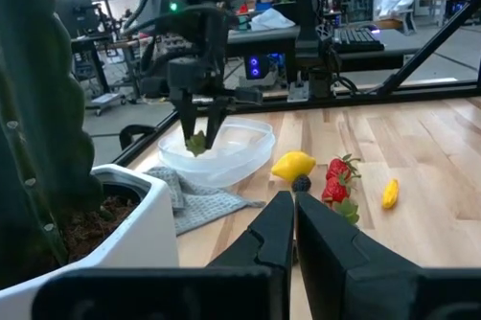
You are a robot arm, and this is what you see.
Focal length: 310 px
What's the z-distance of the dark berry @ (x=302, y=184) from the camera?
I'd say 16.3in.
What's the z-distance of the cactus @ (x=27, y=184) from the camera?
I'd say 5.7in.
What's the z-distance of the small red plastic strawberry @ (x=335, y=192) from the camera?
I'd say 14.8in.
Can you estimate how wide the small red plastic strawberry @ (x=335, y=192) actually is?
Close to 1.3in.
